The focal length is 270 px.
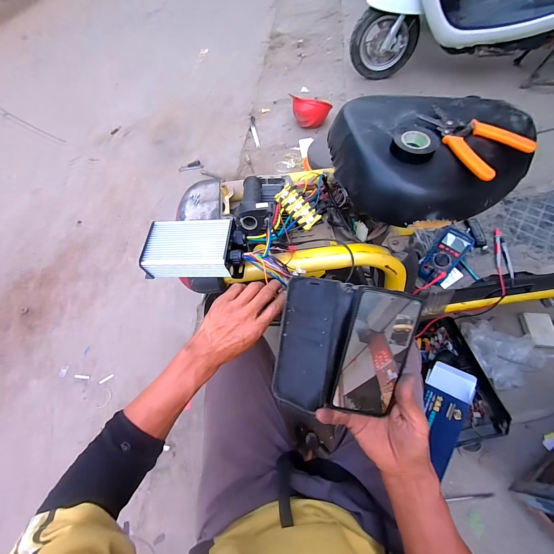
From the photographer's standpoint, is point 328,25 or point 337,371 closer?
point 337,371

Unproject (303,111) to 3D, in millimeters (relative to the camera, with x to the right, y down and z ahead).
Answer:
(143, -890, 1456)

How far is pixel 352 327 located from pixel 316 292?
0.060 meters

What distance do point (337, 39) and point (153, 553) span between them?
110.50 inches

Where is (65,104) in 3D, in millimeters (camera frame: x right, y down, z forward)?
(-1482, -1208, 1899)

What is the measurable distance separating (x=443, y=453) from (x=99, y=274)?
4.680ft

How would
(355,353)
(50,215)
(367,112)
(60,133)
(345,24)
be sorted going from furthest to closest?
(345,24), (60,133), (50,215), (367,112), (355,353)

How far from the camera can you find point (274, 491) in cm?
47.4

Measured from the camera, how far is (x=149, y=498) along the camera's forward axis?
2.675 ft

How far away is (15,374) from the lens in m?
1.015

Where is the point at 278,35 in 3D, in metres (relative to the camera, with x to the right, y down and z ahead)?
(0.012, -1.822, 2.040)

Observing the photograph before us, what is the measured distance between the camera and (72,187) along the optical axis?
59.49 inches

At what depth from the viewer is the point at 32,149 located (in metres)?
1.741

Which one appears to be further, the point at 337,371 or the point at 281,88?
the point at 281,88

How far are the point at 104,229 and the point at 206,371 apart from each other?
1280 millimetres

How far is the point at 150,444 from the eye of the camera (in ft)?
1.179

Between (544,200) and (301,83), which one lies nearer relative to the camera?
(544,200)

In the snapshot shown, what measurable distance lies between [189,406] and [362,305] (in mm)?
825

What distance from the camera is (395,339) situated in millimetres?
320

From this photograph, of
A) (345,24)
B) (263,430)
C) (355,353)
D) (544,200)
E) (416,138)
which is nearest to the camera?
(355,353)

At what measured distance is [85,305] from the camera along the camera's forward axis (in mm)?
1163

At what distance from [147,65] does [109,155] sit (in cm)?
109.2

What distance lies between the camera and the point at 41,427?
0.907 metres
